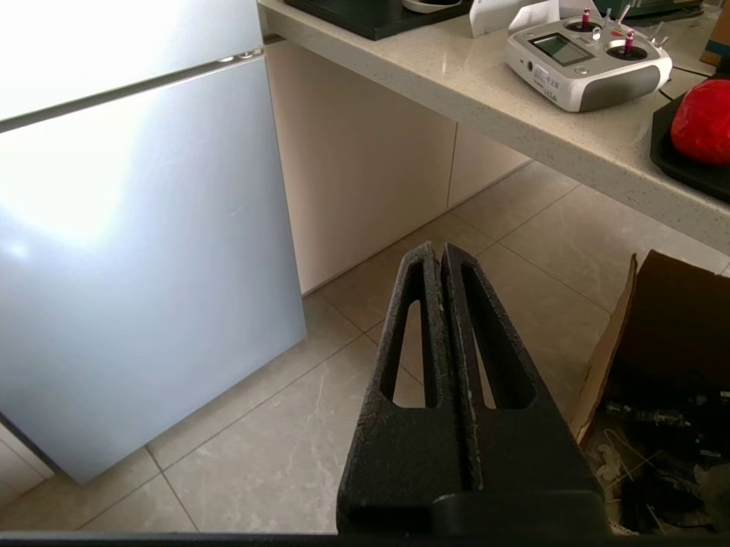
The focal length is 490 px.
Question: How far is the point at (337, 213) from me, looking through this camera?
Answer: The depth is 129.6 cm.

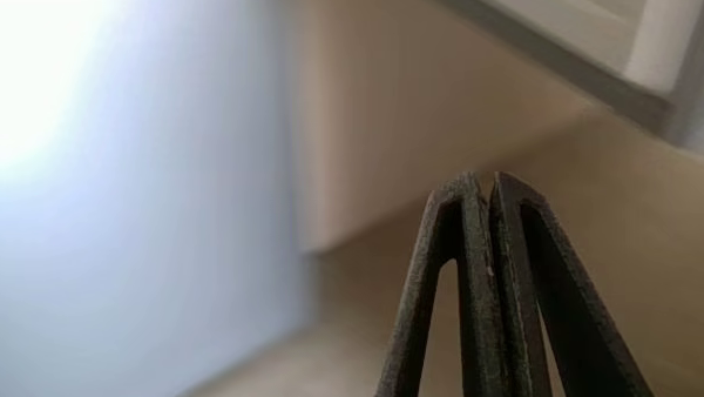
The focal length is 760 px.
Question: How far is the point at (221, 107) from me, looking through this camera?
Answer: The depth is 94.4 cm.

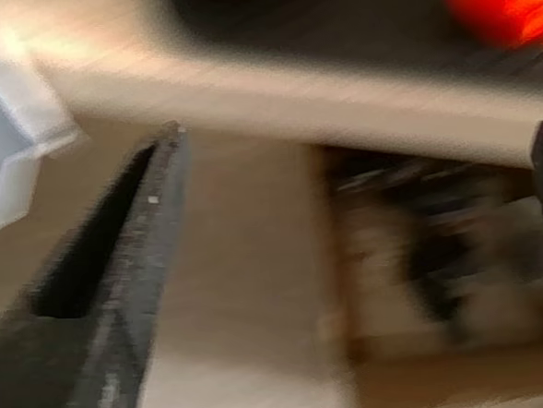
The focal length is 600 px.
Question: How far is the point at (190, 309) from me, looking through this camera?
Answer: The depth is 111.7 cm.

